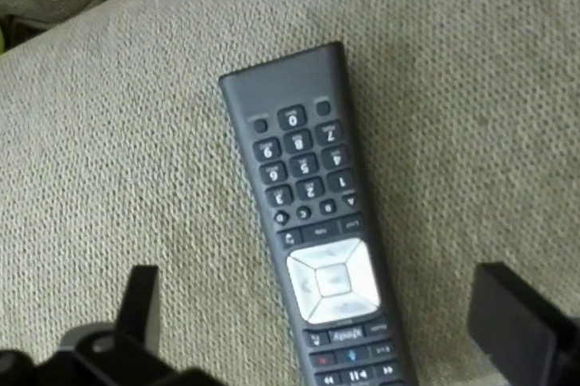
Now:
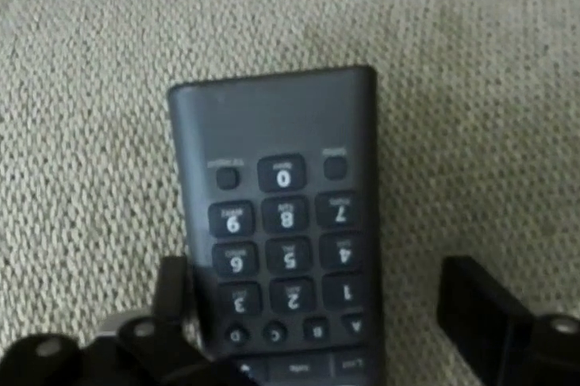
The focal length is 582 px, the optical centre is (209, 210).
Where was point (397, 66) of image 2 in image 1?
[371, 28]
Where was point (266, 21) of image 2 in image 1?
[280, 10]
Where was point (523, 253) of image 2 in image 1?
[470, 139]
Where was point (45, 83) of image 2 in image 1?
[143, 82]
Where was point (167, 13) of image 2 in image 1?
[213, 17]
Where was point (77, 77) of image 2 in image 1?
[162, 74]
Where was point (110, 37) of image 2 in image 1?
[179, 42]
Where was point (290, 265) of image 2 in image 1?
[307, 170]
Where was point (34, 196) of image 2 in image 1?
[149, 155]
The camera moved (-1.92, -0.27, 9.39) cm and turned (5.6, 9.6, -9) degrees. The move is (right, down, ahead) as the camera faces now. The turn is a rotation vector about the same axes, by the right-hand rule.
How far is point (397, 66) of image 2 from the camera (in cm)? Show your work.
Same point in image 1: (371, 28)
Lens distortion: small
Without the rotation = (371, 28) rotated by (-5.6, -9.6, 9) degrees = (288, 112)
Disparity in x = 288 − 397 = -109 px
Pixels from centre = 288 − 209 = 79 px
Depth = (focal length × move right − pixels from centre × move ahead) ÷ disparity = (582 × (-1.92) − 79 × 9.39) ÷ (-109) = (-1117.44 − 741.81) ÷ (-109) = -1859.25 ÷ (-109) = 17.1 cm
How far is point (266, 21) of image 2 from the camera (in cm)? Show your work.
Same point in image 1: (280, 10)
Lens distortion: small
Without the rotation = (280, 10) rotated by (-5.6, -9.6, 9) degrees = (207, 79)
Disparity in x = 207 − 266 = -59 px
Pixels from centre = 207 − 209 = -2 px
Depth = (focal length × move right − pixels from centre × move ahead) ÷ disparity = (582 × (-1.92) − (-2) × 9.39) ÷ (-59) = (-1117.44 − (-18.78)) ÷ (-59) = -1098.66 ÷ (-59) = 18.6 cm
